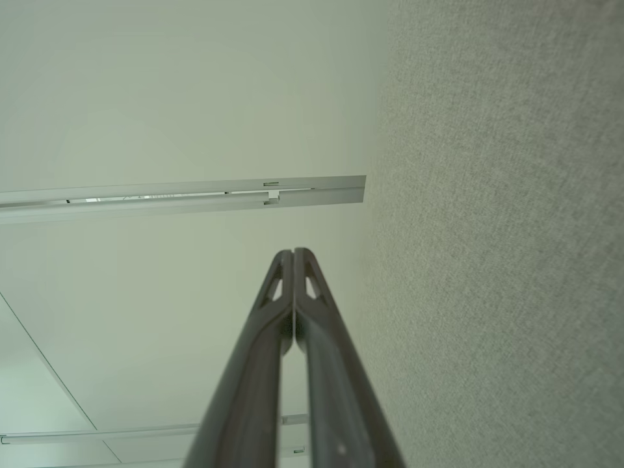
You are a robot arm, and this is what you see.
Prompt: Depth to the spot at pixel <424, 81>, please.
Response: around 25.1 cm

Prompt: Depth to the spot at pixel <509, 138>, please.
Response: around 16.9 cm

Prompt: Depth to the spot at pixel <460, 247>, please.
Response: around 21.1 cm

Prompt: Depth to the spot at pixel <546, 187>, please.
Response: around 14.9 cm

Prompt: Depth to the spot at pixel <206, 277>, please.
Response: around 84.6 cm

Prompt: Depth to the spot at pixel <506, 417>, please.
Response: around 17.8 cm

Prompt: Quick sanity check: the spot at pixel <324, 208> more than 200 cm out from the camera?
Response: no

